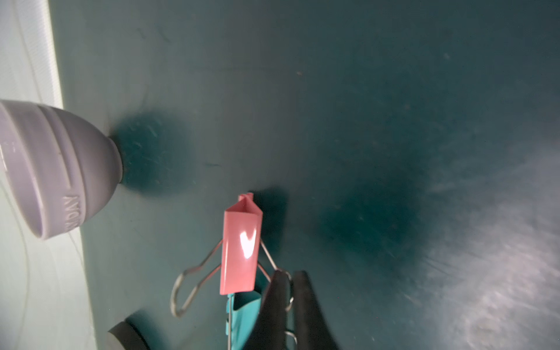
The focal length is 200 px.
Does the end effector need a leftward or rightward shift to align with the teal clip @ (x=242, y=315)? From what I can see, left.
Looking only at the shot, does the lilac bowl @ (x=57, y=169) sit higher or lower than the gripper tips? In the shot, the lilac bowl @ (x=57, y=169) appears higher than the gripper tips.
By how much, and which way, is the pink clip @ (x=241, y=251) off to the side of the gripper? 2.5 cm left, roughly.
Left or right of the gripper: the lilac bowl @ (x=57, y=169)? Left, that's it.
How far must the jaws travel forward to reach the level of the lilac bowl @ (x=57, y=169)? It's 8.0 cm.
